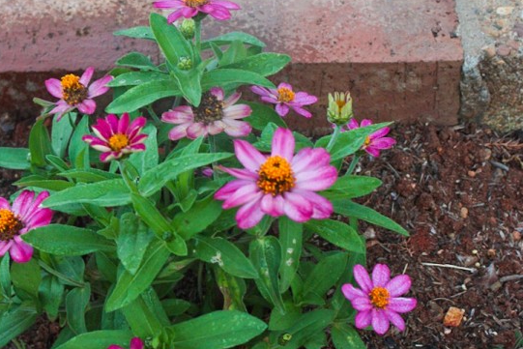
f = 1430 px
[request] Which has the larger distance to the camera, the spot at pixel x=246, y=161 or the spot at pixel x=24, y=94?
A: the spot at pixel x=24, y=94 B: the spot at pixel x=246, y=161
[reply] A
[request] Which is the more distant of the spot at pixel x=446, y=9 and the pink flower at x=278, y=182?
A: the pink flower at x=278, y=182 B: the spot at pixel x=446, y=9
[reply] B
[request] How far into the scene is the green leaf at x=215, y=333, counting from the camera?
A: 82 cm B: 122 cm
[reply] A
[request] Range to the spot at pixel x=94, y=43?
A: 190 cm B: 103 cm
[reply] B
